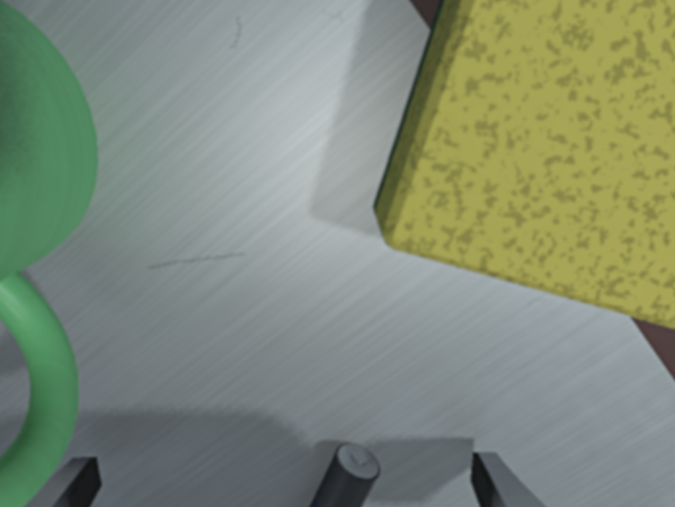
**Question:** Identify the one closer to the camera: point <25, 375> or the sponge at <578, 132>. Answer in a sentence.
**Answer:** The sponge at <578, 132> sits closer.

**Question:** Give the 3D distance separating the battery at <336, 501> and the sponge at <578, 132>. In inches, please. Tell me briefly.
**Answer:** Roughly 4.6 inches in a straight line.

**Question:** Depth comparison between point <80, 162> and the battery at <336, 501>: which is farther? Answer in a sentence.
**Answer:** That would be the battery at <336, 501>.

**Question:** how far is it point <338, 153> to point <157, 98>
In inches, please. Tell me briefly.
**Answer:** Somewhere around 1.8 inches.

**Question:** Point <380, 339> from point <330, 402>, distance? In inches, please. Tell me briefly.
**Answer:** Somewhere around 1.0 inches.

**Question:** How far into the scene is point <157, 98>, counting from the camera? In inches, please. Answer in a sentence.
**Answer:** The camera is 4.8 inches from point <157, 98>.

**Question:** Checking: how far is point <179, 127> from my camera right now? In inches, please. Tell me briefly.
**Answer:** Roughly 4.9 inches.

